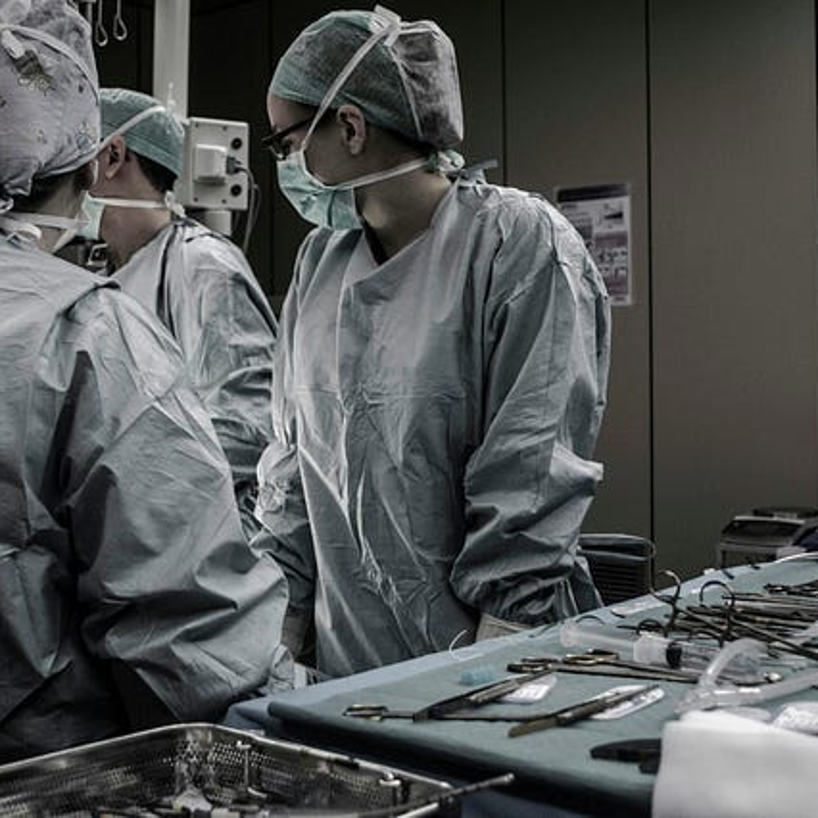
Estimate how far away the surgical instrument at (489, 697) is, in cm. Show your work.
Edge pixels: (413, 719), (547, 674)
Physical size across the line of sight ≈ 13.9 cm
Size in pixels = √((547 − 413)² + (719 − 674)²) = 141 px
Focal length ≈ 1210 px
Depth = focal length × physical size ÷ size in pixels = 1210 × 13.9 ÷ 141 = 119.3 cm
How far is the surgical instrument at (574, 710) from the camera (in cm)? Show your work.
Edge pixels: (509, 736), (655, 686)
Physical size across the line of sight ≈ 14.5 cm
Size in pixels = √((655 − 509)² + (736 − 686)²) = 154 px
Depth = focal length × physical size ÷ size in pixels = 1210 × 14.5 ÷ 154 = 113.9 cm
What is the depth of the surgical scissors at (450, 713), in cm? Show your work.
Edge pixels: (344, 709), (557, 712)
Physical size across the line of sight ≈ 20.4 cm
Size in pixels = √((557 − 344)² + (712 − 709)²) = 213 px
Depth = focal length × physical size ÷ size in pixels = 1210 × 20.4 ÷ 213 = 115.9 cm
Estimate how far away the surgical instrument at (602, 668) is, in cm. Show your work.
Edge pixels: (506, 665), (697, 677)
Physical size across the line of sight ≈ 21.1 cm
Size in pixels = √((697 − 506)² + (677 − 665)²) = 191 px
Depth = focal length × physical size ÷ size in pixels = 1210 × 21.1 ÷ 191 = 133.7 cm
